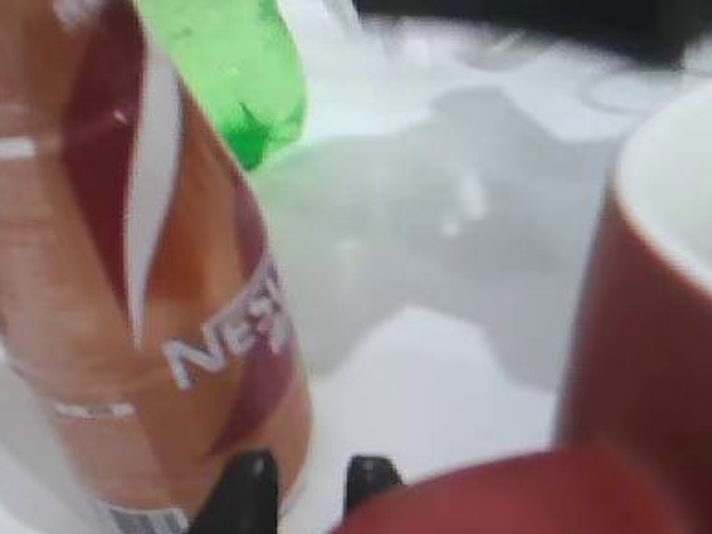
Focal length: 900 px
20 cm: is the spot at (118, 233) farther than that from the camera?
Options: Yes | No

No

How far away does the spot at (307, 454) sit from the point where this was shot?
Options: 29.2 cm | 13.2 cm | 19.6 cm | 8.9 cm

19.6 cm

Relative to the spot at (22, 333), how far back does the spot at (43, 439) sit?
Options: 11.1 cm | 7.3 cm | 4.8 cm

7.3 cm

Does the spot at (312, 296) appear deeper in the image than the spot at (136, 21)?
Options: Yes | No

Yes

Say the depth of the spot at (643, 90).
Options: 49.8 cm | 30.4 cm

30.4 cm

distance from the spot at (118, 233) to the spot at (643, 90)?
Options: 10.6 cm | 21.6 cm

21.6 cm

